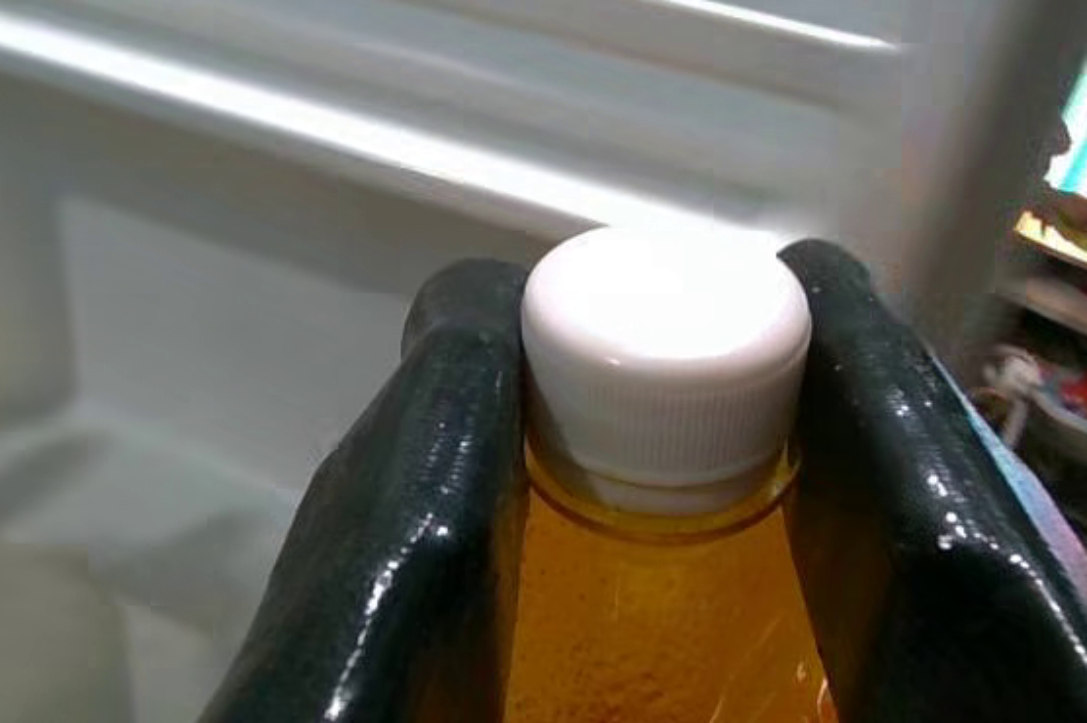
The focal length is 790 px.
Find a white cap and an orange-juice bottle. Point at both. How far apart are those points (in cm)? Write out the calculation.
White cap: at (663, 340), depth ~ 7.0 cm
Orange-juice bottle: at (663, 622), depth ~ 8.1 cm
Offset in the image plane ~ 3.0 cm
Depth offset = 8.1 - 7.0 = 1.1 cm
Distance = sqrt(offset in the image plane**2 + depth offset**2) = sqrt(3.0**2 + 1.1**2) = 3.2 cm
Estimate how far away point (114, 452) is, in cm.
35.5
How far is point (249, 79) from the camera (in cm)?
23.9
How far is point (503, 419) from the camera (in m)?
0.067
